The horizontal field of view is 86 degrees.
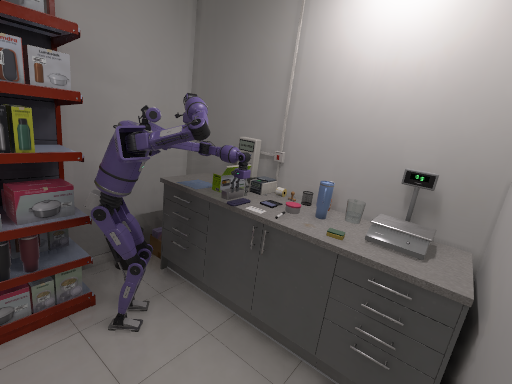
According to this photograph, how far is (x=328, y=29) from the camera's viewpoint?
194.4 centimetres

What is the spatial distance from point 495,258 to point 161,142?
5.607ft

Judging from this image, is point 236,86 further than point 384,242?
Yes

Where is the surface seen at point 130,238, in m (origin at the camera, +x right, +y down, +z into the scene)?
(-0.801, 0.297, 1.747)

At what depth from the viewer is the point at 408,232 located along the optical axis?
1.500 m

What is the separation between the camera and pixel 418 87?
1664 millimetres

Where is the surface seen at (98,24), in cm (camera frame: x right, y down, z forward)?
(-119.7, -127.3, 207.9)

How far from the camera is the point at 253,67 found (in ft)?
7.787

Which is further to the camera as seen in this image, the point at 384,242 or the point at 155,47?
the point at 155,47

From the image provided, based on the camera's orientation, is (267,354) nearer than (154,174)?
Yes

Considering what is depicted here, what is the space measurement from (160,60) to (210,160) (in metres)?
1.030

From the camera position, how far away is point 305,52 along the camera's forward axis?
2070 mm

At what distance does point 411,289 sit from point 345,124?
3.798 feet

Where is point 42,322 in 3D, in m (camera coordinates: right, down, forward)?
(-1.409, 0.861, 1.806)

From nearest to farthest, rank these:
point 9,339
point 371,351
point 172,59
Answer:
point 371,351 < point 9,339 < point 172,59

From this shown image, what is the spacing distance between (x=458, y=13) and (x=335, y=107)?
0.810 metres

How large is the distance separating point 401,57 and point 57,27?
79.31 inches

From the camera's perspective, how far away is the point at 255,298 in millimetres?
1922

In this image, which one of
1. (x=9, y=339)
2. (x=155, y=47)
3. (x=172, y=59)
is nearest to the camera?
(x=9, y=339)

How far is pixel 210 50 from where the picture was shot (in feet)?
8.694

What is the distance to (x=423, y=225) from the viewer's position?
174.5 centimetres

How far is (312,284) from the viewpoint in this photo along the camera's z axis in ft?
5.334

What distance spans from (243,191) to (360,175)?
2.823ft
